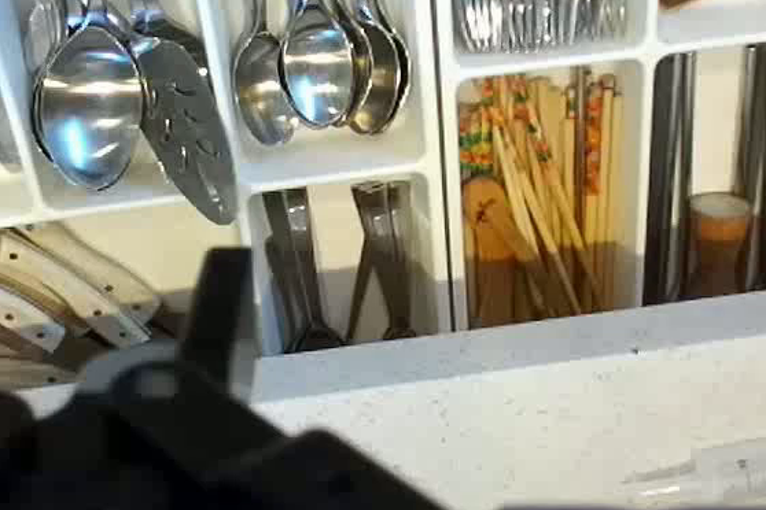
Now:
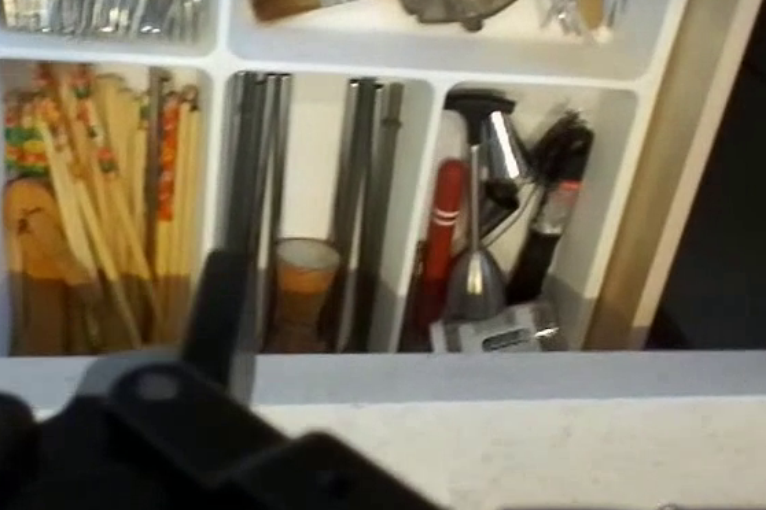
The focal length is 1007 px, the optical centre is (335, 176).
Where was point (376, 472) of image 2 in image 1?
on the gripper
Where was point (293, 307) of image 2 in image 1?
[714, 254]
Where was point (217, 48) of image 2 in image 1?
[647, 39]
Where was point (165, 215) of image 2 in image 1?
[592, 190]
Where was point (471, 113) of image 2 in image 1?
out of view
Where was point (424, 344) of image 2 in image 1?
out of view
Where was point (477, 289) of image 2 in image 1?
out of view
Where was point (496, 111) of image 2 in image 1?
out of view
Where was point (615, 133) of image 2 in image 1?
out of view
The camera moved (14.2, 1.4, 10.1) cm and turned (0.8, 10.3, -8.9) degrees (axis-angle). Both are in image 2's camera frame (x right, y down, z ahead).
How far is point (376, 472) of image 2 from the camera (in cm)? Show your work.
In image 1: it moves with the camera, so can't triangulate
Depth ≈ 9.3 cm
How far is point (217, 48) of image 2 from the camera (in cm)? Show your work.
In image 1: (647, 39)
Lens distortion: small
Without the rotation = (647, 39) rotated by (-0.8, -10.3, 8.9) degrees = (473, 93)
Shift in x = 473 − 217 = 256 px
Pixels from centre = 473 − 335 = 138 px
Depth = (focal length × move right − pixels from centre × move ahead) ÷ shift = (1007 × 14.2 − 138 × 10.1) ÷ 256 = (14299.4 − 1393.8) ÷ 256 = 12905.6 ÷ 256 = 50.4 cm
